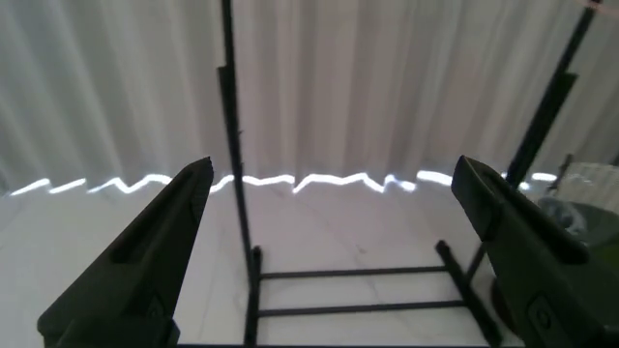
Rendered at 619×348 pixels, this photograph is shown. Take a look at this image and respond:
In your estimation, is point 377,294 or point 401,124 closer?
point 377,294

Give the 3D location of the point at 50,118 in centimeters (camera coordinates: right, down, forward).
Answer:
(-109.1, -24.5, 130.0)

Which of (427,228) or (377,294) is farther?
(427,228)

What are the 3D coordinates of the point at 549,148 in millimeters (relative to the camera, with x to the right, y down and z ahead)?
(1225, -141, 1568)

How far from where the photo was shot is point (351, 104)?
1384 mm

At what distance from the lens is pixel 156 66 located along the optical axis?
124.0cm

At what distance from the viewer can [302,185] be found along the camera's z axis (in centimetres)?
155.5

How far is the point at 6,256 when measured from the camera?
3.726ft

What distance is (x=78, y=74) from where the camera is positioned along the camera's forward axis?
4.028 feet

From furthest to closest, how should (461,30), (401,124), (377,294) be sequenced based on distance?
1. (401,124)
2. (461,30)
3. (377,294)

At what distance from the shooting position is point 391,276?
1105 millimetres

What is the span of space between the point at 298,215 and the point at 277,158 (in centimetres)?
31.7

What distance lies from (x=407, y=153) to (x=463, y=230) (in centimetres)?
43.2

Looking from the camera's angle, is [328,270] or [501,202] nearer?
[501,202]

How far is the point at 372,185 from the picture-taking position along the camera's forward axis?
1.569 metres

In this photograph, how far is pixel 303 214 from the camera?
138.2cm

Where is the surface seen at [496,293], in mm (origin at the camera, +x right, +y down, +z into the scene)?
(628, 392, 1032)

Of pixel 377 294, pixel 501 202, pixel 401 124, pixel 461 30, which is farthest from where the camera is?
pixel 401 124

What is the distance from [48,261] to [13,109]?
2.171 feet

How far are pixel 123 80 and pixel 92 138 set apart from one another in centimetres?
31.7

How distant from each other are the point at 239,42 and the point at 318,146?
0.581 meters

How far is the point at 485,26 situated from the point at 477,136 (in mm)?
513

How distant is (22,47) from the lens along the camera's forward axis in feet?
3.803
